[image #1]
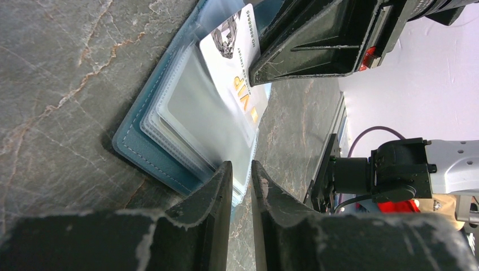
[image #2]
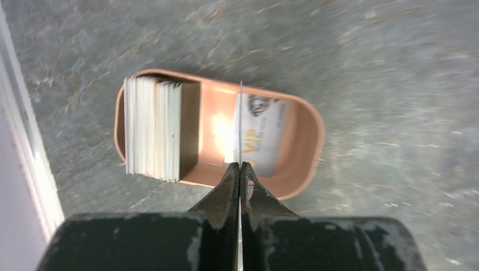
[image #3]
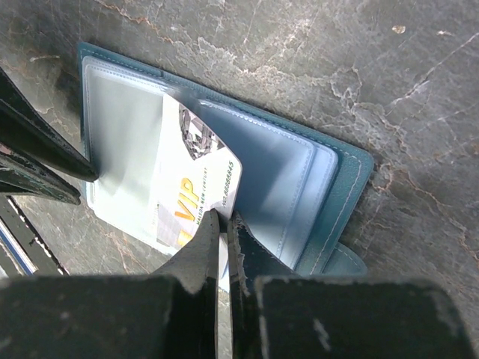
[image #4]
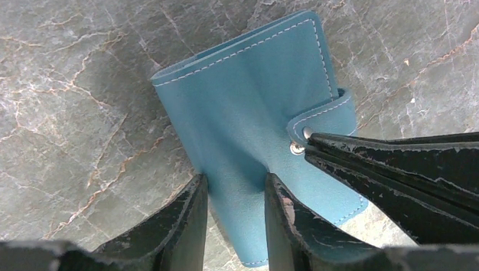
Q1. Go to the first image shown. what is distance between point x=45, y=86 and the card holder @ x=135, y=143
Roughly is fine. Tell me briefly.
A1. Best guess: 4 centimeters.

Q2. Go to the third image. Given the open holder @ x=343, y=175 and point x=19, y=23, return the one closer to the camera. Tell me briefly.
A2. I'd say the open holder @ x=343, y=175.

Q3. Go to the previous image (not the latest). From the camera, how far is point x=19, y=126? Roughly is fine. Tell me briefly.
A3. Estimated at 16 centimeters.

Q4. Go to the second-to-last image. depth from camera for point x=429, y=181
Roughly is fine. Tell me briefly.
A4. Somewhere near 11 centimeters.

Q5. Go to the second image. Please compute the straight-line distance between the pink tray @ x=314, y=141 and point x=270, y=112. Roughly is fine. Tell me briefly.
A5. Roughly 5 centimeters in a straight line.

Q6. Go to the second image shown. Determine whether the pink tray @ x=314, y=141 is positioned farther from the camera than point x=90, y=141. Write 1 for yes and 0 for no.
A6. 0

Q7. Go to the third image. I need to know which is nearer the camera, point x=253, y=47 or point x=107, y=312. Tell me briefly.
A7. Point x=107, y=312 is closer.

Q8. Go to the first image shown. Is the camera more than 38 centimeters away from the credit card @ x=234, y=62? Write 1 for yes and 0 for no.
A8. 0

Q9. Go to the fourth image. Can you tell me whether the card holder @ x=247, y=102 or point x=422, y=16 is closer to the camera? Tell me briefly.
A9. The nearer one is the card holder @ x=247, y=102.

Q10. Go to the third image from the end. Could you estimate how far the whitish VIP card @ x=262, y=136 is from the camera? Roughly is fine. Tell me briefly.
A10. Somewhere near 26 centimeters.

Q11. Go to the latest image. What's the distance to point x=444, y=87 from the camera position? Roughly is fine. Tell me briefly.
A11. About 20 centimeters from the camera.

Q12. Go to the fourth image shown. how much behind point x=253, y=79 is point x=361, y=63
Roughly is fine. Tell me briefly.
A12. Depth difference is 4 centimeters.

